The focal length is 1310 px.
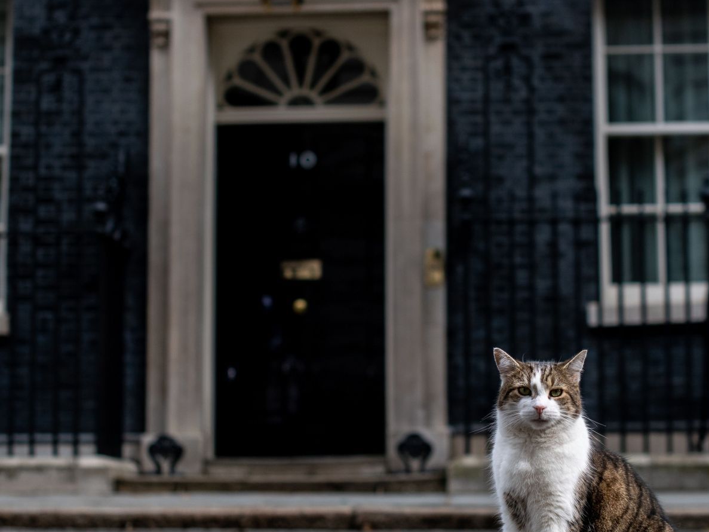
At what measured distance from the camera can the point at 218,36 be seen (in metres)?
10.5

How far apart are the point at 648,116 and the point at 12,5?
5.20 metres

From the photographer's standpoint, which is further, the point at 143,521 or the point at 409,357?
the point at 409,357

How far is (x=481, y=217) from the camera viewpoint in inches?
393

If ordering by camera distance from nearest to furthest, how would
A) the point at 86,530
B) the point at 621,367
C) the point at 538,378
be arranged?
the point at 538,378, the point at 86,530, the point at 621,367

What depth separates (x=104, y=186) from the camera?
9663mm

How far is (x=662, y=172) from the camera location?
33.8 feet

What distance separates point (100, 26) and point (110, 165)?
1145 millimetres

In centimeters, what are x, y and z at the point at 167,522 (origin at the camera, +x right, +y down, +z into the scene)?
(-108, 148, 755)

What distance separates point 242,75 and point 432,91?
5.31ft

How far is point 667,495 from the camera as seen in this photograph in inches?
336

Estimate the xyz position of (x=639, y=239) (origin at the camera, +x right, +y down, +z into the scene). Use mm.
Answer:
(1997, -182, 9158)

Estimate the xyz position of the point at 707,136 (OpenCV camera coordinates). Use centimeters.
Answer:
(279, -102, 1034)

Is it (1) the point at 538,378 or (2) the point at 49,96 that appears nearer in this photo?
(1) the point at 538,378

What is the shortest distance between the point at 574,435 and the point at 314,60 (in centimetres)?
689

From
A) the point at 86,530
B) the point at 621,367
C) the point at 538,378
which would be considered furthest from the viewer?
the point at 621,367

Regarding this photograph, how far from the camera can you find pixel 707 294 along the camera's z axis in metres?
9.17

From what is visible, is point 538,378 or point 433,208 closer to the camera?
point 538,378

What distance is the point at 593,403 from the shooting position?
32.3ft

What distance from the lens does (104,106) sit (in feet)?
33.8

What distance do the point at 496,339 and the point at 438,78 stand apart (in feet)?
6.73

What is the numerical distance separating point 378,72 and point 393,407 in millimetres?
2693

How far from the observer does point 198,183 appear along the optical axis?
10062 mm
